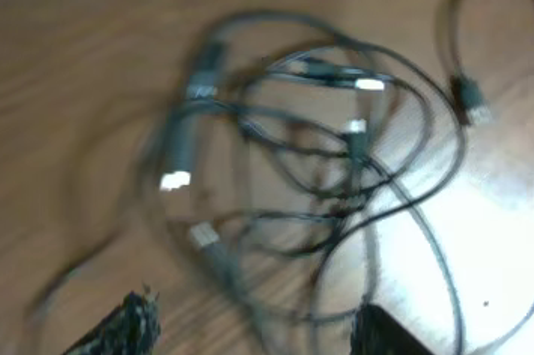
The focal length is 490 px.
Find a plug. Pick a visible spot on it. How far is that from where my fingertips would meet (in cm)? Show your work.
Where the fingertips would meet: at (258, 327), depth: about 9.5 cm
Plug: at (474, 110), depth: about 33.4 cm
Ahead = object depth - fingertip depth = 33.4 - 9.5 = 23.9 cm
Right of the fingertips: about 14.6 cm
Down from the fingertips: about -6.4 cm
Total distance = sqrt(ahead^2 + right^2 + down^2) = sqrt(23.9^2 + 14.6^2 + (-6.4)^2) = 28.7 cm
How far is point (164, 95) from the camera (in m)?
0.27
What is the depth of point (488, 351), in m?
0.34
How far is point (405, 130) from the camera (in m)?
0.32
